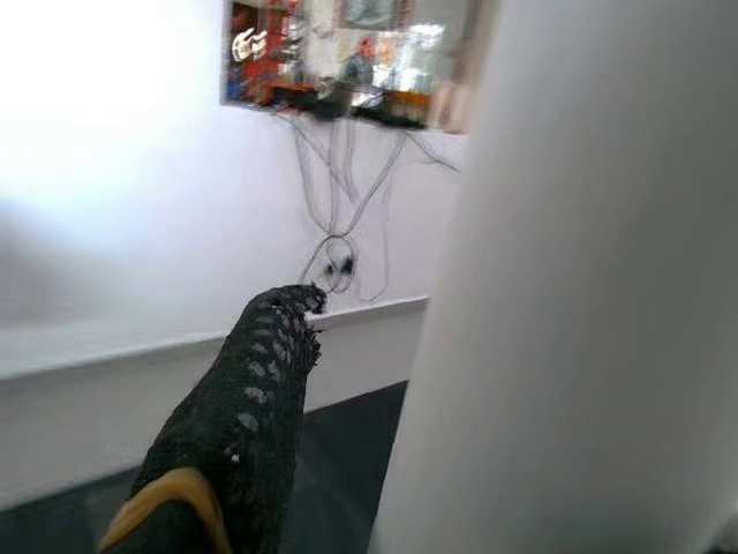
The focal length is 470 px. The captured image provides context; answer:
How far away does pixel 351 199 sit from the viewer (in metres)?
1.487

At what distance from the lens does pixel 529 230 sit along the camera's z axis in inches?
2.58

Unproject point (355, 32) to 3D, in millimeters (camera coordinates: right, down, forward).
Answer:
(-51, -660, 1235)

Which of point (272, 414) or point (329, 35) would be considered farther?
point (329, 35)

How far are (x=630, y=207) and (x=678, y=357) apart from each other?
2.3cm

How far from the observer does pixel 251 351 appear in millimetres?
75

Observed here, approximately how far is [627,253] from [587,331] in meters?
0.021

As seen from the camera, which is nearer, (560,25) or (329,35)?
(560,25)

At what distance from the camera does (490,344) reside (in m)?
0.052

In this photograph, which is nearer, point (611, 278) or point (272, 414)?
point (611, 278)

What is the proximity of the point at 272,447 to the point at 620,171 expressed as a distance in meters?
0.060

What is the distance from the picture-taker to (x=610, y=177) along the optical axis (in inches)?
2.36

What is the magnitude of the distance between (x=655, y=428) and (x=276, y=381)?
0.165ft

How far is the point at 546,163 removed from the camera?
0.211 ft

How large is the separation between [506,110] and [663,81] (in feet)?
0.065

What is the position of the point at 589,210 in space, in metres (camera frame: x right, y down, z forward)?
(0.029, -0.009, 0.062)

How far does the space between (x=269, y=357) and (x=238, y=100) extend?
1220 millimetres

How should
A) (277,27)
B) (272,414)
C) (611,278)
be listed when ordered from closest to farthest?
(611,278)
(272,414)
(277,27)

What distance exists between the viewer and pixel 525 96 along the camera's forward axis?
66 mm

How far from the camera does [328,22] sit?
1.181 metres

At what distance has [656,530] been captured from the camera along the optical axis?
0.050 m

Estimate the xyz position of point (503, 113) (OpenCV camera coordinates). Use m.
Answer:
(0.019, -0.025, 0.069)

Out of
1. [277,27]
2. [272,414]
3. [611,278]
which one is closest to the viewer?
[611,278]
